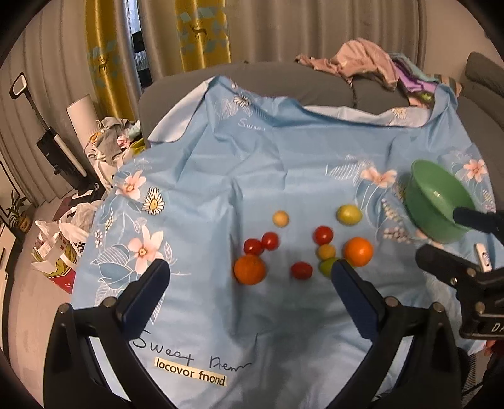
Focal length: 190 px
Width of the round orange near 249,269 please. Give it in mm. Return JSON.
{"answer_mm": 41}
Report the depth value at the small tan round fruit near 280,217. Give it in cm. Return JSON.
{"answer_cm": 30.8}
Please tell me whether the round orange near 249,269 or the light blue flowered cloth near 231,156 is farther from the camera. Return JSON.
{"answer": "light blue flowered cloth"}
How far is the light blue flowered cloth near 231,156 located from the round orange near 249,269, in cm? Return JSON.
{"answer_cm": 30.5}
